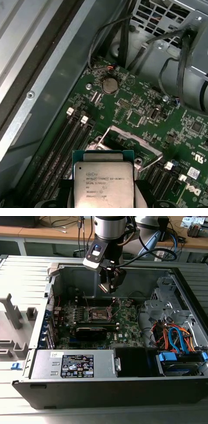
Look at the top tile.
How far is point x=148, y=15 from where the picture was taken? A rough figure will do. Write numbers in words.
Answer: Two hundred fifty-eight millimetres.
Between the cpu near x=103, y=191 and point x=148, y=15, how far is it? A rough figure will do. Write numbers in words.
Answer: Two hundred eight millimetres.
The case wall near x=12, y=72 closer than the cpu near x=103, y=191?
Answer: Nope.
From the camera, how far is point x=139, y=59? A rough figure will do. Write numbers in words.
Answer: Three hundred one millimetres.
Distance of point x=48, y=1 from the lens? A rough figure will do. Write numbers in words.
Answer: Three hundred one millimetres.
